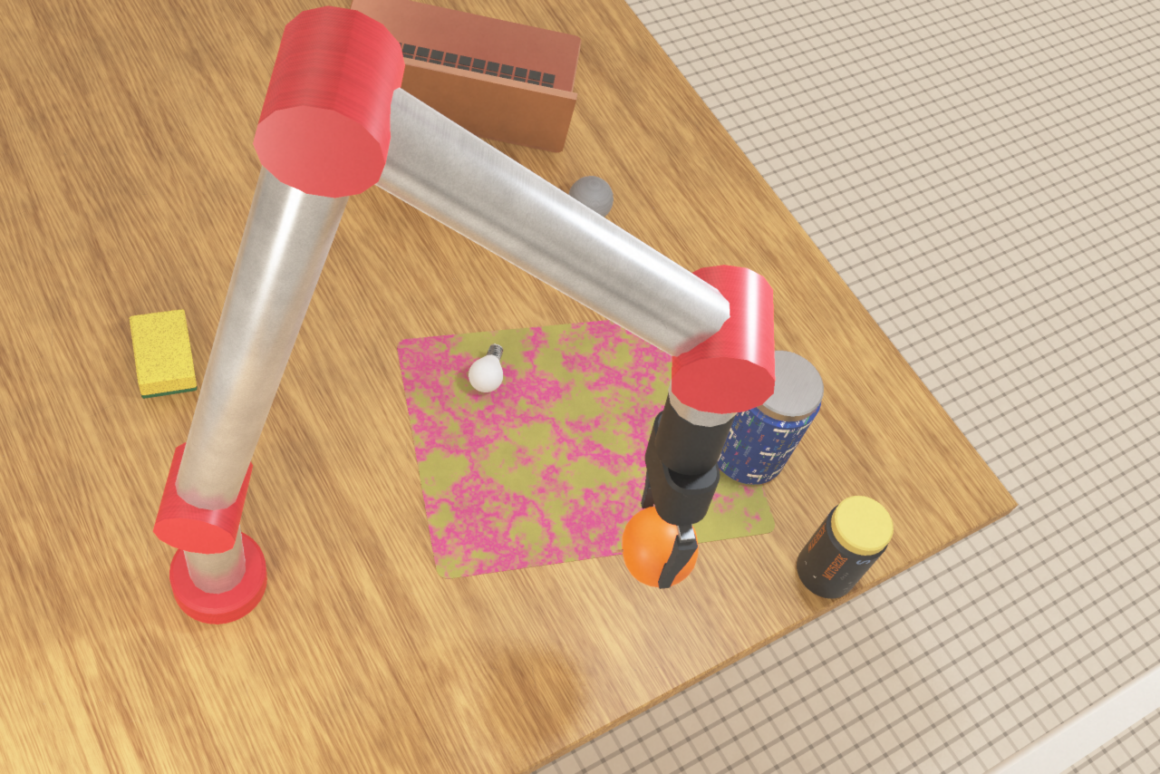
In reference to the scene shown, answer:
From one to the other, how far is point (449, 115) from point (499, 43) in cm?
19.7

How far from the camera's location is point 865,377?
1.523 m

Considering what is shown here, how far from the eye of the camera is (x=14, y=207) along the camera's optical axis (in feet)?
4.761

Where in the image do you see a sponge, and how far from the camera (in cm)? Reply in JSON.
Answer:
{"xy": [162, 353], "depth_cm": 134.4}

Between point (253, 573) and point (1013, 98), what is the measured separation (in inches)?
99.96

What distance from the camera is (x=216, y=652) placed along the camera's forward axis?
1.217 m

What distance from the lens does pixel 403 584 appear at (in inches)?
50.59

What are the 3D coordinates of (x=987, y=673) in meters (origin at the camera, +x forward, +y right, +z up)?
(2.286, 0.743, -0.523)

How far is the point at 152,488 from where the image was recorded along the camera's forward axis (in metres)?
1.295

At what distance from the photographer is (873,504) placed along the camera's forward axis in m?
1.280

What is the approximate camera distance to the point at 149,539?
1266 mm

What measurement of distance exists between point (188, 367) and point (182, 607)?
267 millimetres

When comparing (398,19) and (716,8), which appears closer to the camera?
(398,19)

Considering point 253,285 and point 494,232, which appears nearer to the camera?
point 494,232

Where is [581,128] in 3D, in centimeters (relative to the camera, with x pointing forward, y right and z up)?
(166.5, 0.2, 34.4)

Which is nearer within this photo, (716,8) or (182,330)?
(182,330)

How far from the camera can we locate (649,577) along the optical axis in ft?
3.609

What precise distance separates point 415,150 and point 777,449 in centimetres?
74.7

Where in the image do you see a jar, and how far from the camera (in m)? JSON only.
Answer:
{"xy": [845, 546], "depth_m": 1.261}
